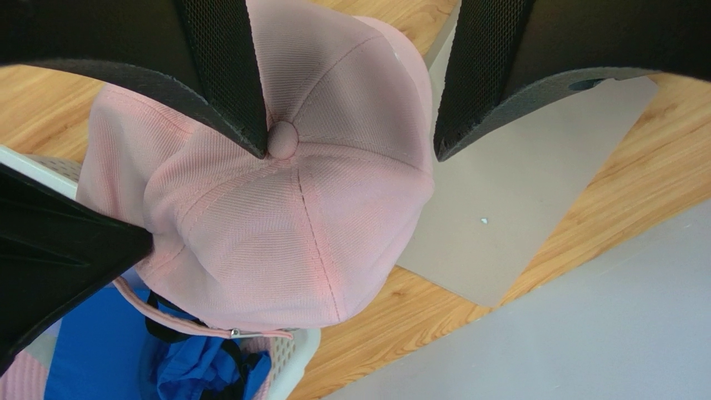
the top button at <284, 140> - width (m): 0.012
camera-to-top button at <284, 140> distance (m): 0.139
